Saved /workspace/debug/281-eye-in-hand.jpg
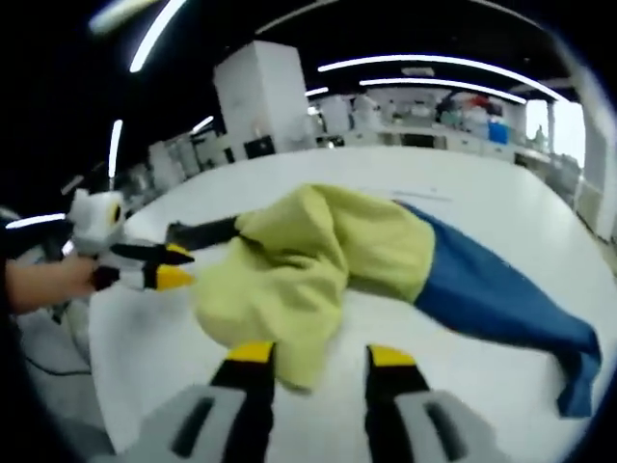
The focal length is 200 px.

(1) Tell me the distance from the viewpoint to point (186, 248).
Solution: 12.8 inches.
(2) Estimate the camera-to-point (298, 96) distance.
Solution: 98.3 inches.
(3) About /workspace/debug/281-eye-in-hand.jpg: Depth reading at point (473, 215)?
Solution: 9.7 inches.
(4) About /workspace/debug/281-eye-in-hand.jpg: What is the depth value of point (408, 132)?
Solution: 74.8 inches.
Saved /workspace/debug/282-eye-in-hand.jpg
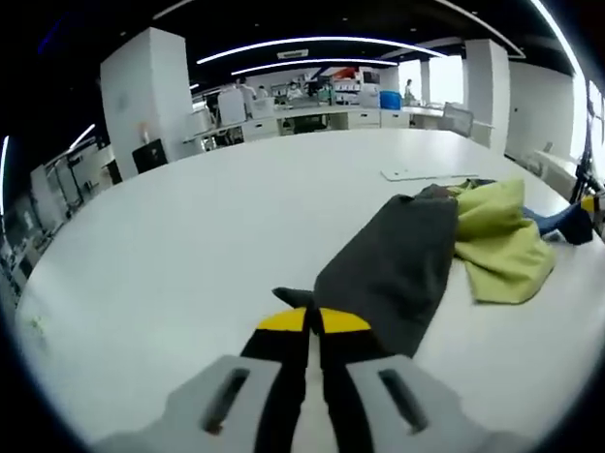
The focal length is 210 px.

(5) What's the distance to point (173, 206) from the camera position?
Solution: 16.8 inches.
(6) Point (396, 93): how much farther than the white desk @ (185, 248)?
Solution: 67.9 inches.
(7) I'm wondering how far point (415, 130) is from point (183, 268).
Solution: 44.0 inches.
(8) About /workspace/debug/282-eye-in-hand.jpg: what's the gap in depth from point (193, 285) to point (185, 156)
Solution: 78.2 inches.
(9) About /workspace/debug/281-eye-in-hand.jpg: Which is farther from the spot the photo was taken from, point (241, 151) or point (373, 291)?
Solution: Point (241, 151).
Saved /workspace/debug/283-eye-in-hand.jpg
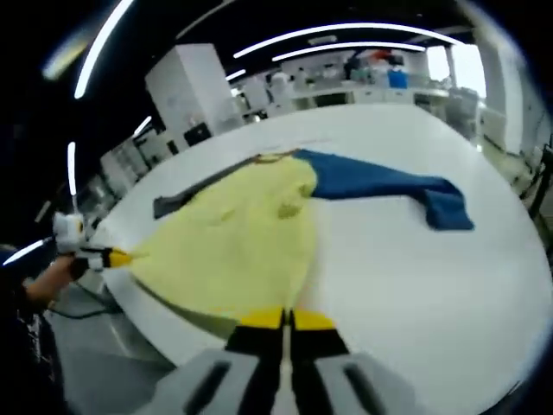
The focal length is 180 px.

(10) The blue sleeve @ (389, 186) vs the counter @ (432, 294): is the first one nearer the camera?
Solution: No.
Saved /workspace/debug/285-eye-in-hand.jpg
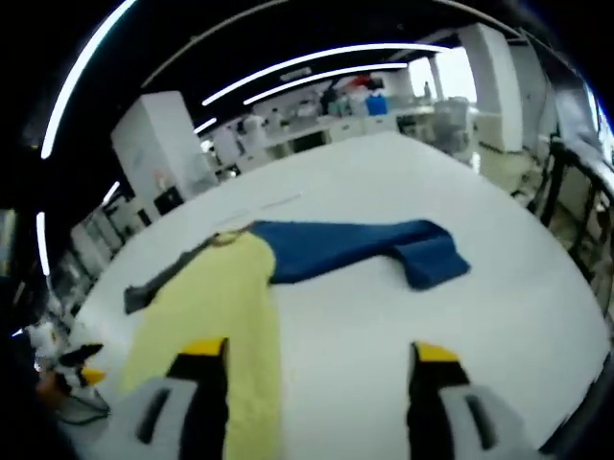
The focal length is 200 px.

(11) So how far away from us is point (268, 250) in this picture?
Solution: 12.7 inches.
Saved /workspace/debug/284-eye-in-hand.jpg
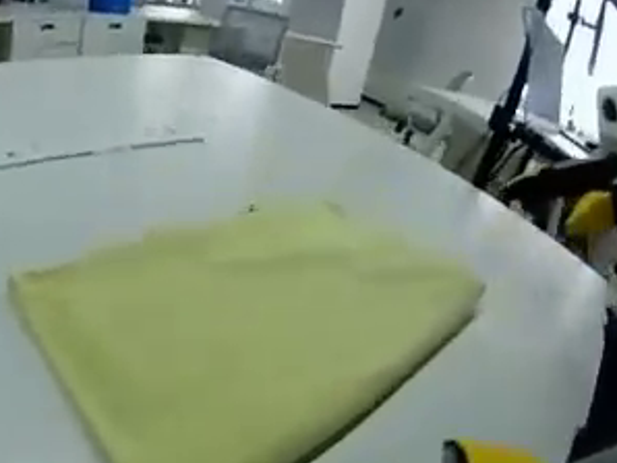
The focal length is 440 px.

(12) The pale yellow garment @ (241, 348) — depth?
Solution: 11.2 inches.
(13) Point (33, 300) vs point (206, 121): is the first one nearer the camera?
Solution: Yes.
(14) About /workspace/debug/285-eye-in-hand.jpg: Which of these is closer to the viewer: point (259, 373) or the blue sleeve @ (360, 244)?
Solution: Point (259, 373).
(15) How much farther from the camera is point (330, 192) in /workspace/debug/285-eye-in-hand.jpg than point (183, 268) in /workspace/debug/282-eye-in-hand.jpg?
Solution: 8.0 inches.
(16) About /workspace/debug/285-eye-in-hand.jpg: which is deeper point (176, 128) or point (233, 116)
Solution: Point (233, 116).
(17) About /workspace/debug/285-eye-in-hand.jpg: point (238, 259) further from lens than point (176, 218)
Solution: No.
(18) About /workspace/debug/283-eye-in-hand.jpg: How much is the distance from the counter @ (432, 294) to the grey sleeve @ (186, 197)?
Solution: 21.7 inches.
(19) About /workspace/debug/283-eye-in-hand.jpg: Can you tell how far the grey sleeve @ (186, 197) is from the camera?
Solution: 17.9 inches.
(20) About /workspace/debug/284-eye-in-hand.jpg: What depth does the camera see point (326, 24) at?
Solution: 161.2 inches.
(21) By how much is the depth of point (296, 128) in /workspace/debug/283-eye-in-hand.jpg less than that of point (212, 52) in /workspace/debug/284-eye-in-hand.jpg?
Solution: 83.5 inches.
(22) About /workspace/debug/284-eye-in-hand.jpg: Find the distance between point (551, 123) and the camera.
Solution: 35.4 inches.
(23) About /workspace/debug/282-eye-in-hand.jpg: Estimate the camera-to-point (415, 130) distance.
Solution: 33.9 inches.
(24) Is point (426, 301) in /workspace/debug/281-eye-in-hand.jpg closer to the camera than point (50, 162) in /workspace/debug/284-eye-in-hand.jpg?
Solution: Yes.
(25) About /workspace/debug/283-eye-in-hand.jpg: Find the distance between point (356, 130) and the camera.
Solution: 18.6 inches.
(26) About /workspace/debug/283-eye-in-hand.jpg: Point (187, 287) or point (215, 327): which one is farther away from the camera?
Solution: Point (187, 287).
